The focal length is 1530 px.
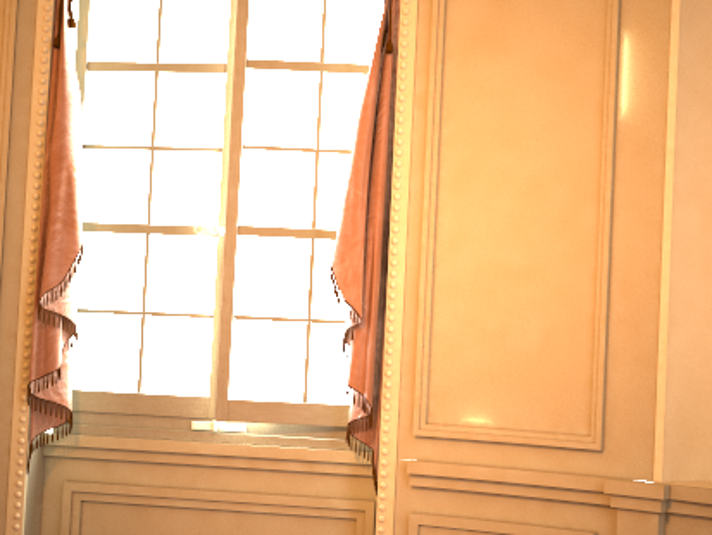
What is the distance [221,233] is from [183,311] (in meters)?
0.33

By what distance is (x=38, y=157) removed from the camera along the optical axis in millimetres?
5660

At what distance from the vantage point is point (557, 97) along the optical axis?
513cm

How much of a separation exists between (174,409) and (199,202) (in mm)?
786

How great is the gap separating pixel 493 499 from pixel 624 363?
666 mm

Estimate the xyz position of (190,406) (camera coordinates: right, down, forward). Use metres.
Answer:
(-0.62, 0.52, 5.76)

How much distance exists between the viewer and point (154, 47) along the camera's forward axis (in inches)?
232

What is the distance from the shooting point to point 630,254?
4940mm

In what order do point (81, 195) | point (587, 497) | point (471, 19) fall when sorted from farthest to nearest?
point (81, 195), point (471, 19), point (587, 497)

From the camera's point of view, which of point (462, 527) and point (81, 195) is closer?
point (462, 527)

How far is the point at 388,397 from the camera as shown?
5.34 m

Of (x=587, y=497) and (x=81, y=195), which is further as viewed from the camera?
(x=81, y=195)

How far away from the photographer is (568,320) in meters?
5.05

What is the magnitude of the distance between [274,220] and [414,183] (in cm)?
60

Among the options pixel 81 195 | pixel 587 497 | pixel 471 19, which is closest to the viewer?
pixel 587 497

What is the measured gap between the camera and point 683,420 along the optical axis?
4880mm

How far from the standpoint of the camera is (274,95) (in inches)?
224

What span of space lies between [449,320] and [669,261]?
831 millimetres

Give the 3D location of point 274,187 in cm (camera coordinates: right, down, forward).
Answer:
(-30, -30, 568)

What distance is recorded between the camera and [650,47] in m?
4.94

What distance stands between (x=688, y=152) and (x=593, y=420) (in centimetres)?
92

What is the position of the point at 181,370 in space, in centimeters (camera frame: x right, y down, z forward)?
(-66, 39, 579)

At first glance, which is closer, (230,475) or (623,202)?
(623,202)
